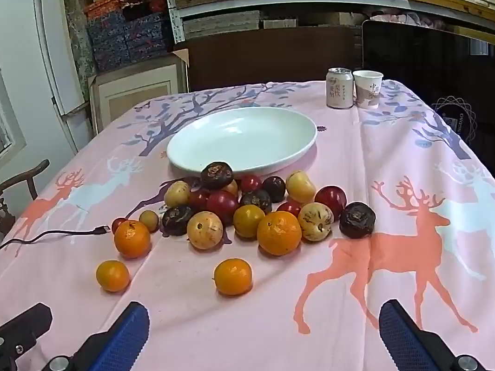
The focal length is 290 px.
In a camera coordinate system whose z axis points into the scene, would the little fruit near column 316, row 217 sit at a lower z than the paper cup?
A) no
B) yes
B)
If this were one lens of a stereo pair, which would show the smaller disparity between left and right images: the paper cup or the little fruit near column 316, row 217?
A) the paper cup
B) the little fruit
A)
